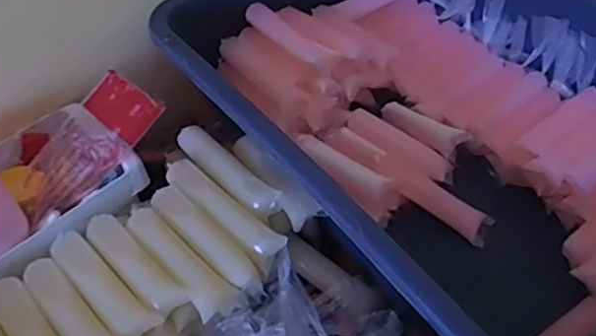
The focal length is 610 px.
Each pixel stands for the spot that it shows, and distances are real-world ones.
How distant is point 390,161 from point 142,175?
22.4 cm

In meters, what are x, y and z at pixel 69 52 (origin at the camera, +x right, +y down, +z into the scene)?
(-0.199, -0.102, 0.555)

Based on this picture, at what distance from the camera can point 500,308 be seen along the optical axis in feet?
1.732

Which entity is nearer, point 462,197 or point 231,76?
point 462,197

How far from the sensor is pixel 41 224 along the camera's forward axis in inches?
20.70

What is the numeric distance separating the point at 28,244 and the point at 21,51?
159 mm

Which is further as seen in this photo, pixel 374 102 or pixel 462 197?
pixel 374 102

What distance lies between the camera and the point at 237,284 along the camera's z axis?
18.81 inches

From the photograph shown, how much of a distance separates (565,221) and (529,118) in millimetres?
150

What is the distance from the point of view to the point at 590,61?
22.19 inches

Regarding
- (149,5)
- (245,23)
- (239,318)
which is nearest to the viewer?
(239,318)

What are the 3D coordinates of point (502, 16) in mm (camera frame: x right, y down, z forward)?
(220, -163, 626)

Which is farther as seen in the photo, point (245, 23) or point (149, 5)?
point (245, 23)

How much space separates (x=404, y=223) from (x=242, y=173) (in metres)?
0.158

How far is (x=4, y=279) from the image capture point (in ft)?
1.593

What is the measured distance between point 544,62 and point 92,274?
0.468m

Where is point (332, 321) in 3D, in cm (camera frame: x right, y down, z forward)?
(3.0, 12.2, 50.4)

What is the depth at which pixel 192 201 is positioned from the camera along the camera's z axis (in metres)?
0.514

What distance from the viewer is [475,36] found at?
0.664 m

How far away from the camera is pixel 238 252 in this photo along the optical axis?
19.21 inches

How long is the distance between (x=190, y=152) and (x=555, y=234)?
0.339 m

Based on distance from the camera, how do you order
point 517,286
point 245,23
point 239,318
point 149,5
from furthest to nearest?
point 245,23
point 149,5
point 517,286
point 239,318

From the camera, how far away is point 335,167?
57.5cm
